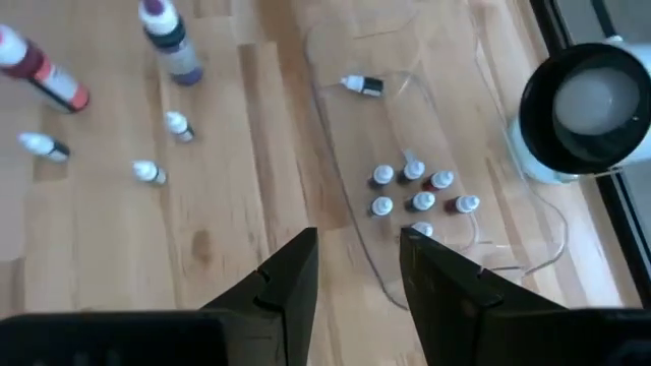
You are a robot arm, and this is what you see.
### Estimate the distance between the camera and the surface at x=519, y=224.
approximately 38.3 centimetres

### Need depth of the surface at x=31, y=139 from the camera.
approximately 28.4 centimetres

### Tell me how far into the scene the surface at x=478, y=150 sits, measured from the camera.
approximately 39.7 centimetres

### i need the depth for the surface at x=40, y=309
approximately 29.4 centimetres

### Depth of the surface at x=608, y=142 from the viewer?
approximately 27.2 centimetres

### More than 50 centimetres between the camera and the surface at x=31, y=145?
no

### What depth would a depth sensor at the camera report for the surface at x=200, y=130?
approximately 35.2 centimetres

